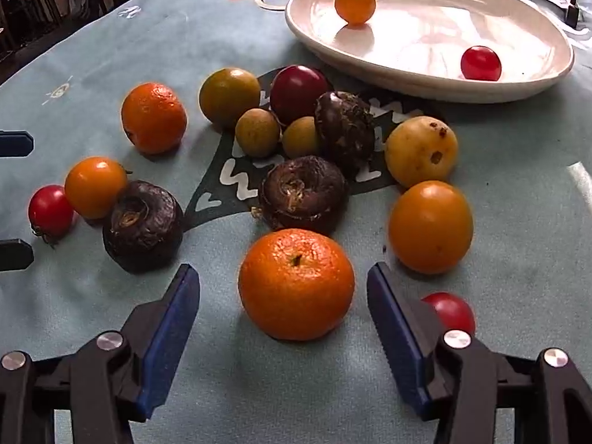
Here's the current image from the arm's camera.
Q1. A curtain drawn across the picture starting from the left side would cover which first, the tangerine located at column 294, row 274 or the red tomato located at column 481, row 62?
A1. The tangerine.

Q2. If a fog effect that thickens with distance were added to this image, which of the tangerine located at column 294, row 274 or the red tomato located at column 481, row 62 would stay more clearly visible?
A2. The tangerine.

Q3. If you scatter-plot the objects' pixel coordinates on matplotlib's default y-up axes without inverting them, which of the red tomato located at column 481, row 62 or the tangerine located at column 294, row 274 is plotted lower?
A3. The red tomato.

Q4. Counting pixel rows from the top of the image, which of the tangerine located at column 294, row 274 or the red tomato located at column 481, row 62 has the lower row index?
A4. The red tomato.

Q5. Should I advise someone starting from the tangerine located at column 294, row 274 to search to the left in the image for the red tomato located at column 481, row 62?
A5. No.

